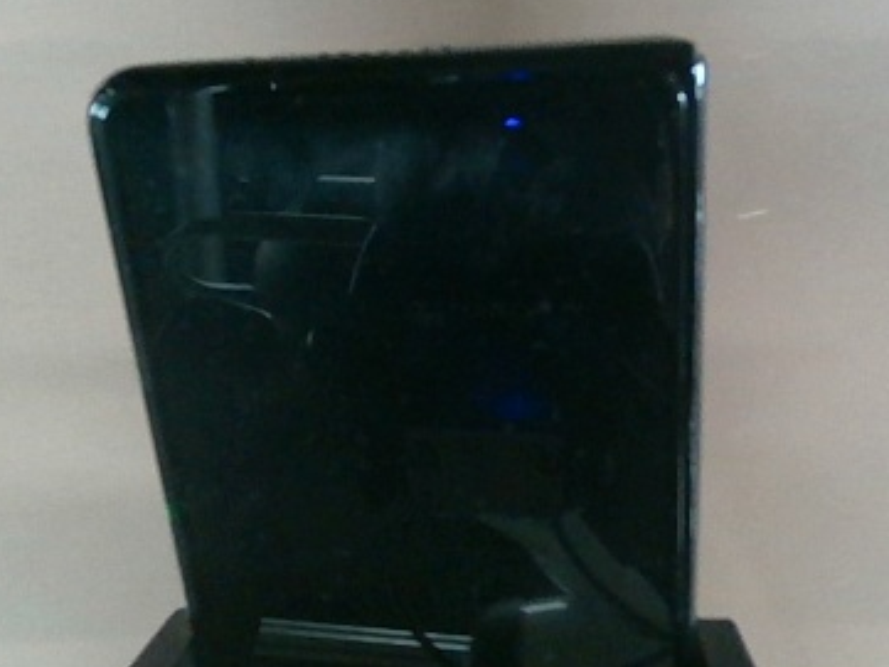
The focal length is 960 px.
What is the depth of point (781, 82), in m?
0.21
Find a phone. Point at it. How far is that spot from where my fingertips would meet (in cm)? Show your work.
Where the fingertips would meet: at (463, 650), depth ≈ 16.4 cm
Phone: at (412, 269), depth ≈ 10.9 cm
Forward = object depth - fingertip depth = 10.9 - 16.4 = -5.5 cm
Right of the fingertips ≈ -0.2 cm
Down from the fingertips ≈ -6.4 cm
Total distance = √(forward² + right² + down²) = √((-5.5)² + (-0.2)² + (-6.4)²) = 8.4 cm
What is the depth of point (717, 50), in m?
0.20
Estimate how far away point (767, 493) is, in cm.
25.3
